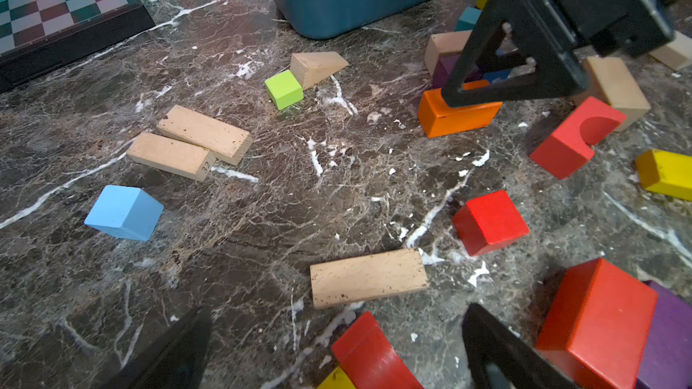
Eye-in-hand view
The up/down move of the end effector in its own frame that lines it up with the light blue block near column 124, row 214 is 21 millimetres down.
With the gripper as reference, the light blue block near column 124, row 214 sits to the left.
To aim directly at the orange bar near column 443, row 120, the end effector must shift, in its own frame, up.
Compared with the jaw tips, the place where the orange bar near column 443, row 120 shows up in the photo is higher.
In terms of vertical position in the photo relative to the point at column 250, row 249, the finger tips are further down.
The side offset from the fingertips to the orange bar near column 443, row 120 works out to 92 millimetres to the right.
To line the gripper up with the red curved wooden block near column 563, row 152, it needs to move 175 millimetres to the right.
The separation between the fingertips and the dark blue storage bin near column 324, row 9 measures 282 millimetres.
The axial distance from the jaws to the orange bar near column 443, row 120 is 153 millimetres.
